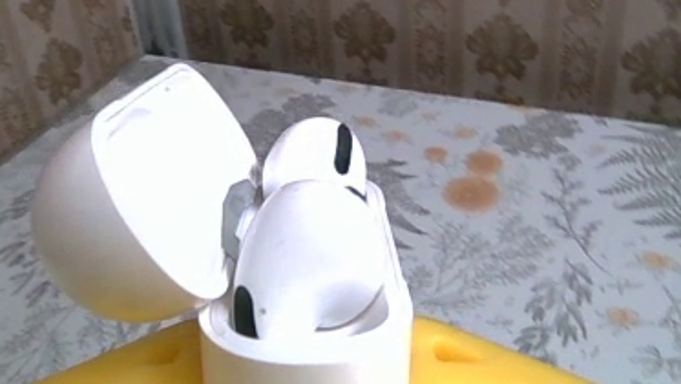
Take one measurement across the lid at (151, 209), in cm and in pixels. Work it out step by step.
Physical size ≈ 2.0 cm
Opposite edges: (94, 118), (209, 300)
Size in pixels = √((209 - 94)² + (300 - 118)²) = 215 px
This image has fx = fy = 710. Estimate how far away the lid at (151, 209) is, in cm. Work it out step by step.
Distance from the camera = focal length · physical size / size in pixels = 710 · 2.0 / 215 = 6.6 cm
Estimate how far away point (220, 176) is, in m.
0.088
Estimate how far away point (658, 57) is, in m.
0.618
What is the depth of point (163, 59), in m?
0.805
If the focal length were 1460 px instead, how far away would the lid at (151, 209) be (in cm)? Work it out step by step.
Distance from the camera = focal length · physical size / size in pixels = 1460 · 2.0 / 215 = 13.6 cm
